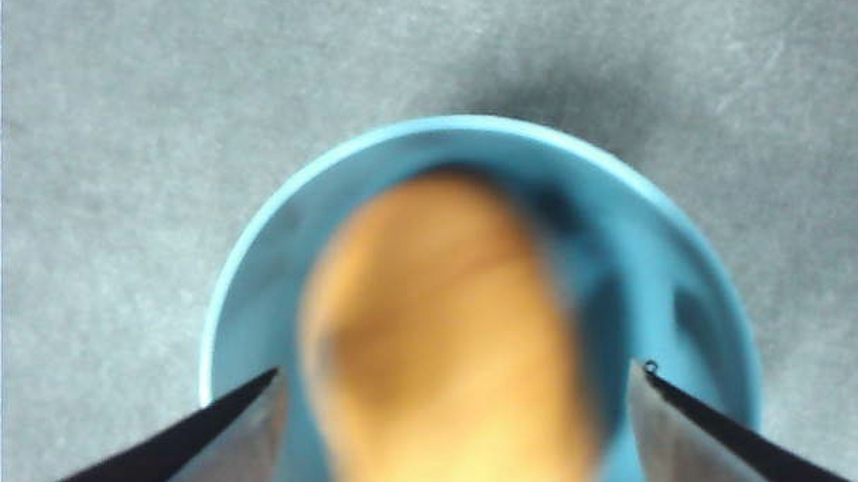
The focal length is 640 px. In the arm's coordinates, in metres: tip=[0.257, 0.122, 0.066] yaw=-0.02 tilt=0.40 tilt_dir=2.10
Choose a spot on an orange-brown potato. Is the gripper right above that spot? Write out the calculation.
Orange-brown potato: at (445, 369)
Going straight down, the gripper lands at: (463, 384)
Gap right in the picture ≈ -0.004 m
Gap up in the picture ≈ 0.003 m
Picture right, in the arm's axes = (cos(yaw), sin(yaw)) = (cos(-0.02), sin(-0.02)) = (1.000, -0.020)
Picture up, in the arm's axes = (-sin(yaw), cos(yaw)) = (0.020, 1.000)
Move = gap right · picture right + gap up · picture up = -0.004 · (1.000, -0.020) + 0.003 · (0.020, 1.000) = (-0.004, 0.003) m
New position = tip + move = (0.257, 0.122) + (-0.004, 0.003) = (0.253, 0.125) m
Distance to move = √((-0.004)² + 0.003²) = 0.005 m
Lined up (within 0.02 m)? 0.005 < 0.02, so yes
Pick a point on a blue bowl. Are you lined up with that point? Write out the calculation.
Blue bowl: at (679, 291)
Going straight down, the gripper lands at: (463, 384)
Gap right in the picture ≈ 0.045 m
Gap up in the picture ≈ 0.019 m
Picture right, in the arm's axes = (cos(yaw), sin(yaw)) = (cos(-0.02), sin(-0.02)) = (1.000, -0.020)
Picture up, in the arm's axes = (-sin(yaw), cos(yaw)) = (0.020, 1.000)
Move = gap right · picture right + gap up · picture up = 0.045 · (1.000, -0.020) + 0.019 · (0.020, 1.000) = (0.045, 0.018) m
New position = tip + move = (0.257, 0.122) + (0.045, 0.018) = (0.302, 0.140) m
Distance to move = √(0.045² + 0.018²) = 0.048 m
Lined up (within 0.02 m)? 0.048 ≥ 0.02, so no
